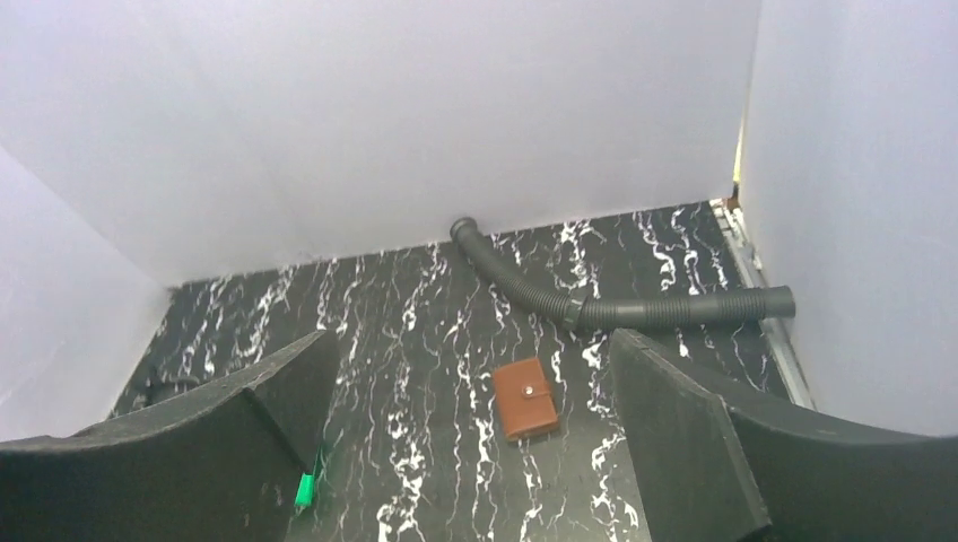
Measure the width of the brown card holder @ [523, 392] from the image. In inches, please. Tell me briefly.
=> About 3.0 inches across.
